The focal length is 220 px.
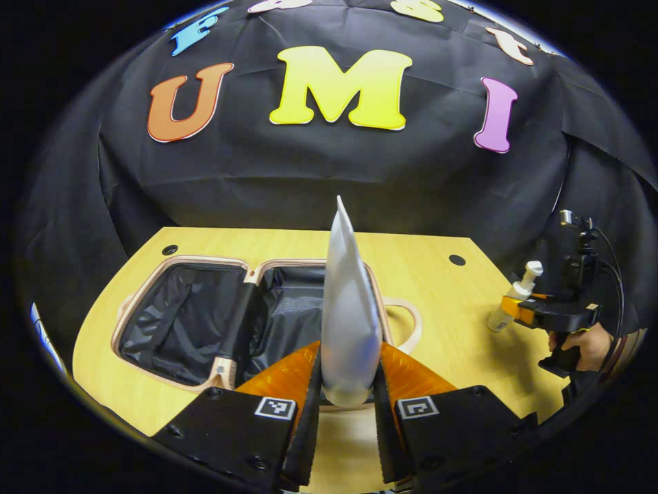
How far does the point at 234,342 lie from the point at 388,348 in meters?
0.225

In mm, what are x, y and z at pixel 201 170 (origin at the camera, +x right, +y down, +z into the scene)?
(-375, -250, 526)

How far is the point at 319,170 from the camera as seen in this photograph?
21.09 inches

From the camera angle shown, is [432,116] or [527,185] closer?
[432,116]

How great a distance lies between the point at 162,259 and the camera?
49.7 centimetres

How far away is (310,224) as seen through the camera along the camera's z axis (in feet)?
2.089

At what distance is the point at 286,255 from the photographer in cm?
55.0

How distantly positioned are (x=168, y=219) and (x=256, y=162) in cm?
40.7

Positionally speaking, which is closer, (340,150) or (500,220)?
(340,150)

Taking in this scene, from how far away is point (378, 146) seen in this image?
0.494 metres

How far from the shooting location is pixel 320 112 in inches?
17.55

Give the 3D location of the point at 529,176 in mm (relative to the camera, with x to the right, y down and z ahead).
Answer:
(709, -299, 500)

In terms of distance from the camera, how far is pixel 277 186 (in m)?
0.564

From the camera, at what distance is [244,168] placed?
20.87 inches

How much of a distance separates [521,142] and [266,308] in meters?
0.905

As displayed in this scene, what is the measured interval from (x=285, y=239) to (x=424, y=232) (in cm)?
43.3

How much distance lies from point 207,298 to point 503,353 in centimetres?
58.1

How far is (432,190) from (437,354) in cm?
49.1

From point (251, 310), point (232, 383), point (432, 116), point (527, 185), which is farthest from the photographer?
point (527, 185)

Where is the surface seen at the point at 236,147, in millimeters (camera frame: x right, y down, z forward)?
(-255, -298, 495)

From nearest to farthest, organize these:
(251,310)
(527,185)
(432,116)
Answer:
(251,310)
(432,116)
(527,185)

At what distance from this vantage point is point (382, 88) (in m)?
0.397

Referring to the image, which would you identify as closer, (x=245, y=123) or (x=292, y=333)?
(x=292, y=333)
